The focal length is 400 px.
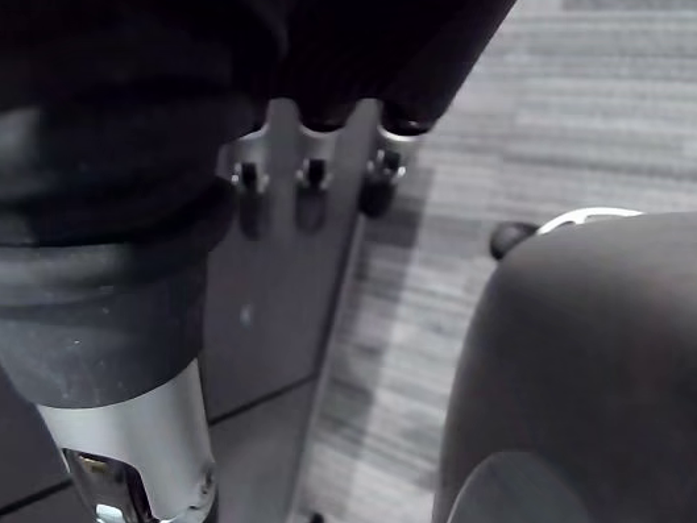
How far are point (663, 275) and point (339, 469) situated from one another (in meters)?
0.707

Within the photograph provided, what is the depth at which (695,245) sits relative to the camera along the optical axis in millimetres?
105

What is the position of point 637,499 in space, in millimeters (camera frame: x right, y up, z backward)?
(60, -50, -84)

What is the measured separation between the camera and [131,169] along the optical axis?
49mm

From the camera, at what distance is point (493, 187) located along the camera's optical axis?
60.0 centimetres

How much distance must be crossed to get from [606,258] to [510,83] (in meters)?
0.571

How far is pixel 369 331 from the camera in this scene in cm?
68.2

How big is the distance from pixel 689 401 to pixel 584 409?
0.068 feet

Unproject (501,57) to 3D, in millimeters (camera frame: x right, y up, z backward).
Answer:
(221, 296, -604)

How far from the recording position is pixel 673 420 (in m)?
0.082

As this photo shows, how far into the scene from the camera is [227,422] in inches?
12.59

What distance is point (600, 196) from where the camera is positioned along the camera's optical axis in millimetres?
543

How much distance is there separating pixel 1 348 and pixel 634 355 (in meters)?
0.122

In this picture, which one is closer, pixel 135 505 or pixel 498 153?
pixel 135 505

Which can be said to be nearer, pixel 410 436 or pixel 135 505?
pixel 135 505

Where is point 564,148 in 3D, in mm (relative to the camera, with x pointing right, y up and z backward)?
(291, 153, -564)

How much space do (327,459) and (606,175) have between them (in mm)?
619

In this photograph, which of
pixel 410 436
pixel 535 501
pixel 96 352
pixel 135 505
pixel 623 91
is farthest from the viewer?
pixel 410 436

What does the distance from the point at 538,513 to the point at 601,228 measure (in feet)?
0.294

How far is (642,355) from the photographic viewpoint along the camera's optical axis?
3.56 inches

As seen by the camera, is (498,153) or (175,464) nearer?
(175,464)

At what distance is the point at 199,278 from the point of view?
0.068 meters

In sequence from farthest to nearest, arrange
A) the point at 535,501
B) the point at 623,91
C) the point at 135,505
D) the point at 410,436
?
the point at 410,436, the point at 623,91, the point at 535,501, the point at 135,505
